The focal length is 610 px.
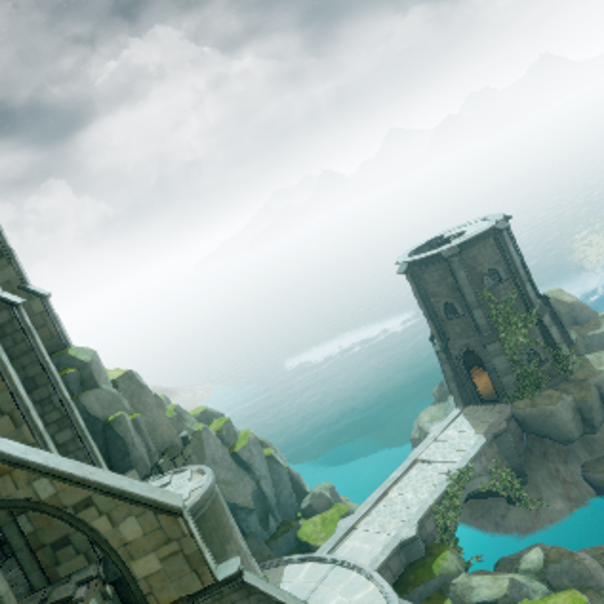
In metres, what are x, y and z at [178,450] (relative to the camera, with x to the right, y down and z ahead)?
(-6.20, 7.32, 29.54)

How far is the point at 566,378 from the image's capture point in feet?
124

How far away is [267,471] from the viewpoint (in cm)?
3539

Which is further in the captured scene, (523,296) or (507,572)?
(523,296)

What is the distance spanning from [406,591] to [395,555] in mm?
1542

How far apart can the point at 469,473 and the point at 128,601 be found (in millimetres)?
18788

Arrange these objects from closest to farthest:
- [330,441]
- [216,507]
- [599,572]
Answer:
[216,507]
[599,572]
[330,441]

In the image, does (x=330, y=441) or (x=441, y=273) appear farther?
(x=330, y=441)

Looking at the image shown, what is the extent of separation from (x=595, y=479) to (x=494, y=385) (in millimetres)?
6997

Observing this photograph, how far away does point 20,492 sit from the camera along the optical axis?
15.5 meters

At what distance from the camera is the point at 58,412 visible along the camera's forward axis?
23609 millimetres

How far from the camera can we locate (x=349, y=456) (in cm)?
6199

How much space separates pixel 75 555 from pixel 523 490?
24.7 m

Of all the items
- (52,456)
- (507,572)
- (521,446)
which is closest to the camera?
(52,456)

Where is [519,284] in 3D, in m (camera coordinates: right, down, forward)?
(12.41, -1.00, 37.45)

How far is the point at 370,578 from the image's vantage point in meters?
27.1

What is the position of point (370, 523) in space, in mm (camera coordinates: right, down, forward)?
(3264, 11152, 31557)

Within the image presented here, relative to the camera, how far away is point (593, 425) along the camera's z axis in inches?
1409

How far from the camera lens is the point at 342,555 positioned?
98.3ft

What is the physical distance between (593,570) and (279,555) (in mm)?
14648

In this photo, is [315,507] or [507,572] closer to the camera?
[507,572]

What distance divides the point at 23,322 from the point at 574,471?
29746 millimetres

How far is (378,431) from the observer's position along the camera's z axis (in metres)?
67.3
